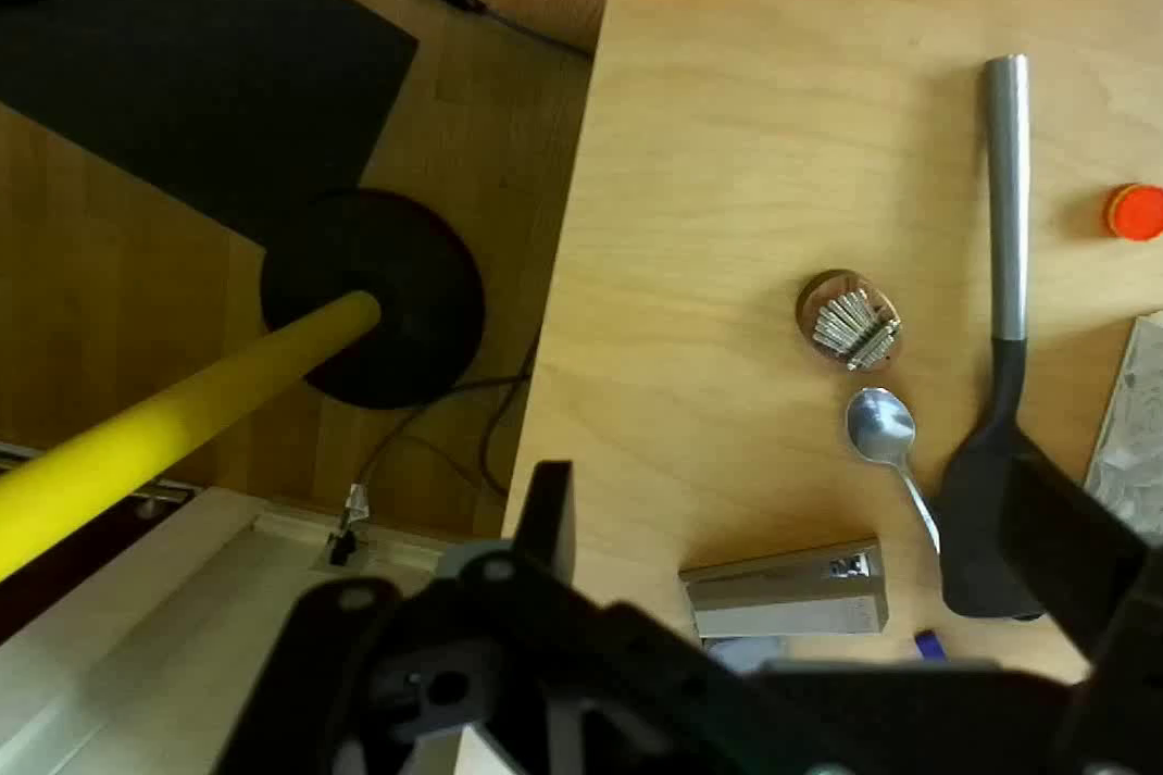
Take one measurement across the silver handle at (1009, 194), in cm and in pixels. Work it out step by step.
Real size: about 16.2 cm
Edge pixels: (1006, 56), (1014, 339)
Apparent size = sqrt((1014 - 1006)^2 + (339 - 56)^2) = 283 px
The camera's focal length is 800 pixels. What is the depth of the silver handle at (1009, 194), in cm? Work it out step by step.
Distance from the camera = focal length * real size / apparent size = 800 * 16.2 / 283 = 45.8 cm
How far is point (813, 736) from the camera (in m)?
0.074
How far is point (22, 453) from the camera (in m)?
1.430
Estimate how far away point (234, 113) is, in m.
1.209
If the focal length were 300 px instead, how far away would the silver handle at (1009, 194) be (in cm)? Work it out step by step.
Distance from the camera = focal length * real size / apparent size = 300 * 16.2 / 283 = 17.2 cm
